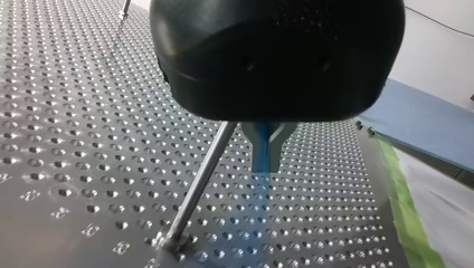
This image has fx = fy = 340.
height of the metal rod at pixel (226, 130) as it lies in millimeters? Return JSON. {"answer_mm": 86}
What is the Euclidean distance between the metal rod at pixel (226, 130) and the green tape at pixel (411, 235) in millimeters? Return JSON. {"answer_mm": 302}
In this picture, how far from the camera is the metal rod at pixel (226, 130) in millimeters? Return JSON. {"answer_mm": 177}
